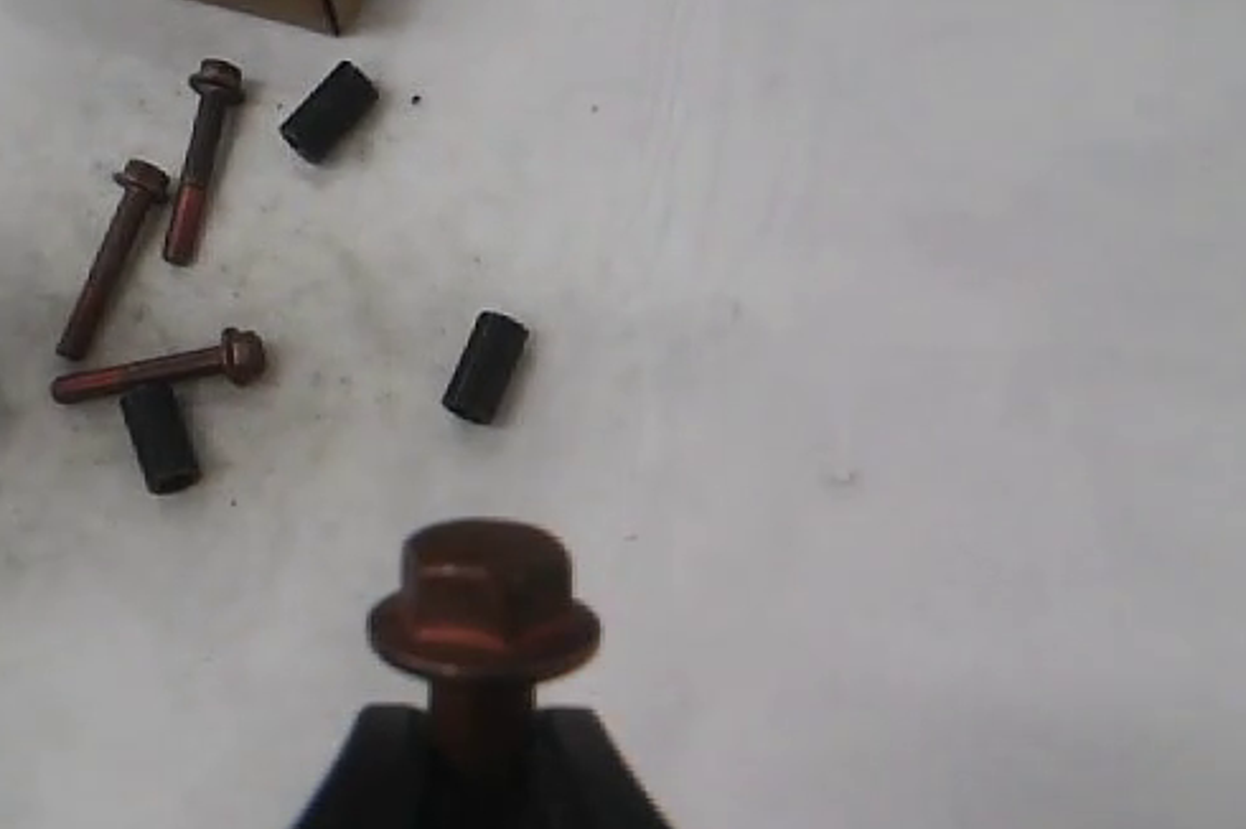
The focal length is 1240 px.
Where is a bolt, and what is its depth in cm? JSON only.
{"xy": [219, 85], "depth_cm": 44.1}
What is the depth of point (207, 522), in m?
0.41
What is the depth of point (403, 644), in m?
0.10
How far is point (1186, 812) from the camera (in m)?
0.35
